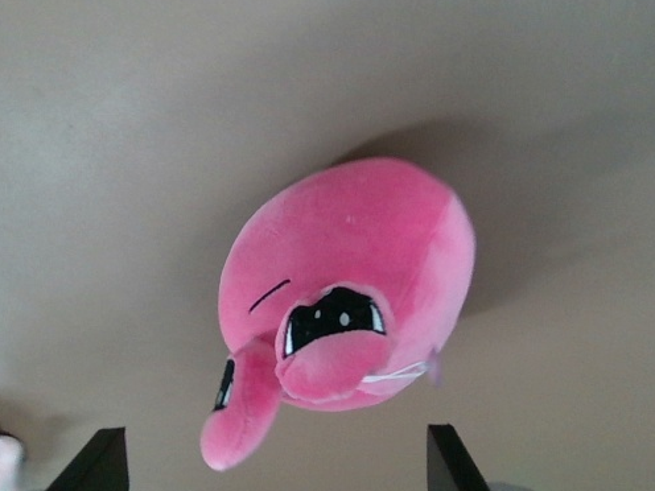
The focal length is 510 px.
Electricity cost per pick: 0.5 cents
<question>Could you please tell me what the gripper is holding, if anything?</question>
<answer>Nothing</answer>
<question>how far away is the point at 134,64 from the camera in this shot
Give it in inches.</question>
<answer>14.6 inches, roughly.</answer>
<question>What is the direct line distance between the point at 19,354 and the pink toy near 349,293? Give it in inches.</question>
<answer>Best guess: 19.1 inches.</answer>
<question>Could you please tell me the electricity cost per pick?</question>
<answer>The electricity cost per pick is 0.5 cents.</answer>
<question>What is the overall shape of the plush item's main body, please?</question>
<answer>Rounded, roughly oval</answer>
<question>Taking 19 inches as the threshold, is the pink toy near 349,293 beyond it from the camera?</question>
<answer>No.</answer>
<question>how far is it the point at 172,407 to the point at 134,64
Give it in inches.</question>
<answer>It's about 14.1 inches.</answer>
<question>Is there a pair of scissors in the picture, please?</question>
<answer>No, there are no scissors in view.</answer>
